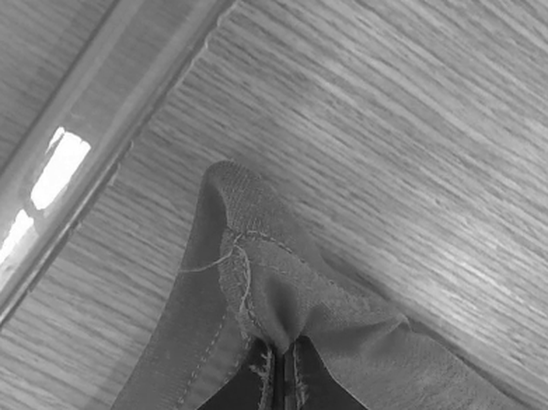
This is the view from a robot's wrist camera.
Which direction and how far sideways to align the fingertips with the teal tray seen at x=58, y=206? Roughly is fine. left by 0.03 metres
